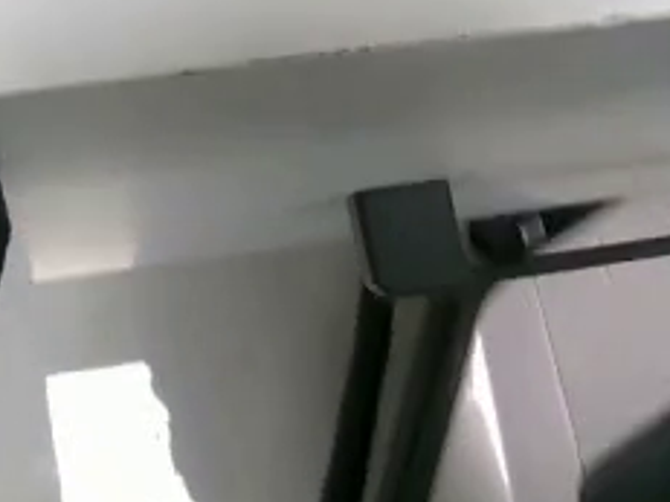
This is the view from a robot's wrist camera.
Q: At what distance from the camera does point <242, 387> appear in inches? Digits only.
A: 22.8
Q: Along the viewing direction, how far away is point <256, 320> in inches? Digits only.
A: 22.9
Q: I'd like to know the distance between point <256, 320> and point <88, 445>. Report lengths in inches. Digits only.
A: 4.9
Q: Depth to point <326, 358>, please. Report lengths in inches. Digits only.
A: 23.2
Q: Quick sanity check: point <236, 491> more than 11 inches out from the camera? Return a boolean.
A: True
